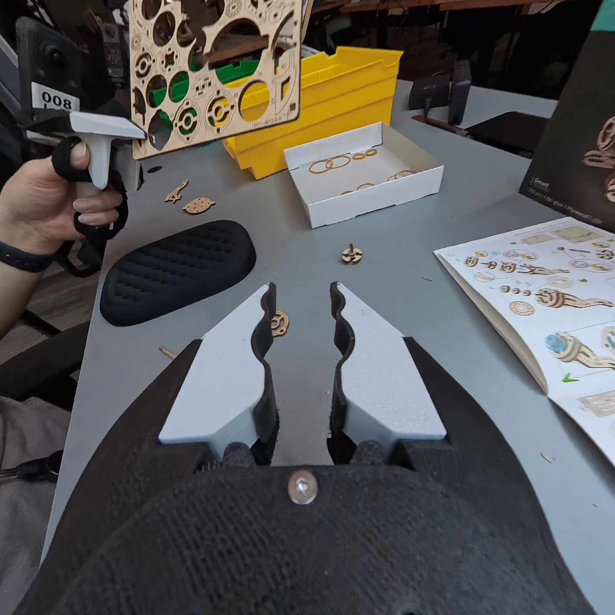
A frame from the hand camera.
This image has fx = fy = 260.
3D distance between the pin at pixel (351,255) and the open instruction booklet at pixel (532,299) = 155 millimetres
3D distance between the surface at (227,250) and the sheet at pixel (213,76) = 155 millimetres
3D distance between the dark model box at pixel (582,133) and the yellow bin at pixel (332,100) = 314 millimetres
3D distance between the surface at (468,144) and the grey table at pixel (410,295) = 315 millimetres
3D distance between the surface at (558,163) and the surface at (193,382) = 365 millimetres
